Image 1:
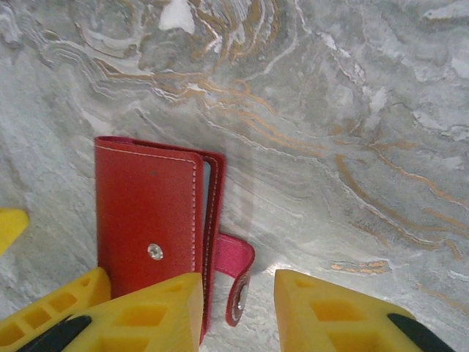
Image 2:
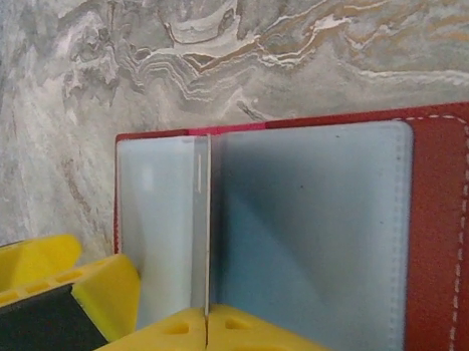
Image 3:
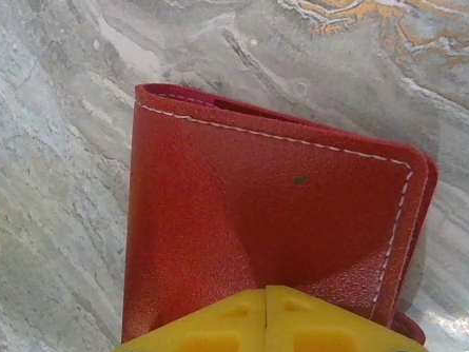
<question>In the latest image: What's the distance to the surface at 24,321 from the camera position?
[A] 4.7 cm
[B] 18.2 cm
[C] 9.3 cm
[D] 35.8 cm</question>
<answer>B</answer>
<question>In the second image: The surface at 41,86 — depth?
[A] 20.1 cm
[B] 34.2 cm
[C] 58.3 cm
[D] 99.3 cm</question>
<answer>B</answer>
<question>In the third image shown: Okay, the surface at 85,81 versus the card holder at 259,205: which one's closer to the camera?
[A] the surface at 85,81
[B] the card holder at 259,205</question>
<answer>B</answer>
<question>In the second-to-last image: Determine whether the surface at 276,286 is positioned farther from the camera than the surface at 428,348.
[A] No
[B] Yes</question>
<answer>B</answer>
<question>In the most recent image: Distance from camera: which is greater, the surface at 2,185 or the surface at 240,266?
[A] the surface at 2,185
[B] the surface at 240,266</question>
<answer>A</answer>
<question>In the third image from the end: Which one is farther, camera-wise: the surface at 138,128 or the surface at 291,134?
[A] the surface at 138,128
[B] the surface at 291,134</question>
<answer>A</answer>
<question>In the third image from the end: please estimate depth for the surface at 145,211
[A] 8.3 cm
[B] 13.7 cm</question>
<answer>B</answer>
